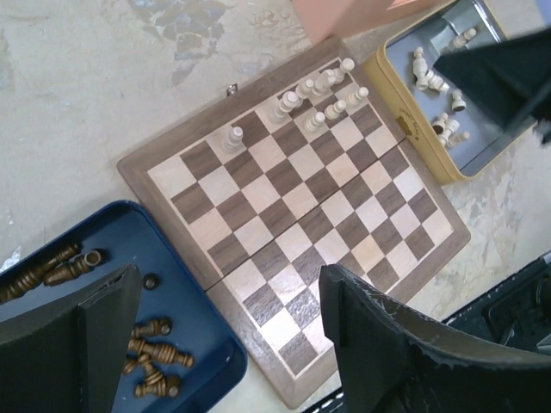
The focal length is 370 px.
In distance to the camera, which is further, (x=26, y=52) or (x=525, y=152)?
(x=525, y=152)

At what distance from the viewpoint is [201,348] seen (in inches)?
13.71

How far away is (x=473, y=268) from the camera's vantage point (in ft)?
1.55

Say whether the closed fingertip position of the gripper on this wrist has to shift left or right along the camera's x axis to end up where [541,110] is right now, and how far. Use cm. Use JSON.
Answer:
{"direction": "right", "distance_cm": 19.2}

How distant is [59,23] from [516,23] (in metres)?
0.62

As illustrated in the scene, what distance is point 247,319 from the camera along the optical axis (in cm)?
34.6

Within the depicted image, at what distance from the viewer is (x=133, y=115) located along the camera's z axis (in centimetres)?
36.3

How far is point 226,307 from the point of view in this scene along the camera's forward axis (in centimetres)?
34.1

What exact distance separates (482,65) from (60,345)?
297mm

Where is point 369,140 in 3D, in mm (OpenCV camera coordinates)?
(104, -73, 420)

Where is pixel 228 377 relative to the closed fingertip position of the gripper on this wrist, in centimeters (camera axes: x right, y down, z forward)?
(-2.6, 12.5, 17.7)

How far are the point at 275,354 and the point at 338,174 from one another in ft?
0.64

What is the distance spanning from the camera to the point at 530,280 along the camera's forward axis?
48.6 cm

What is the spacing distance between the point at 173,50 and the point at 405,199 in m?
0.30

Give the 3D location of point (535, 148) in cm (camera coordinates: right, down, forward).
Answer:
(36.6, -8.2, 54.1)

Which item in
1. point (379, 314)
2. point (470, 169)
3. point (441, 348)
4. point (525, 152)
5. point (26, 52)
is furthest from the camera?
point (525, 152)

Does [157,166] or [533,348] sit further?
[533,348]

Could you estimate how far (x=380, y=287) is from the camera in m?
0.40

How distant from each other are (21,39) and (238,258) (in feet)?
0.97

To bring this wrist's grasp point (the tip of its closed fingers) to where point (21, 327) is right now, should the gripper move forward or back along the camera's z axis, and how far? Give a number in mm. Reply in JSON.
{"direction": "back", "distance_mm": 69}

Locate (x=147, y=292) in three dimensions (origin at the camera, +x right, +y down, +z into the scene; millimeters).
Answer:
(-120, 80, 340)

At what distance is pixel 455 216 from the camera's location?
1.459ft

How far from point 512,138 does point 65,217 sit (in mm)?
515

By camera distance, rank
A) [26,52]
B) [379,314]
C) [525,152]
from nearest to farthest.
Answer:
[379,314], [26,52], [525,152]

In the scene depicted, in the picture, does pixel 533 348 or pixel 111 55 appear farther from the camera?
pixel 533 348

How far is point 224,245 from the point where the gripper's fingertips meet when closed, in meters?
0.20

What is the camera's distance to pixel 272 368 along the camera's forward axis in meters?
0.35
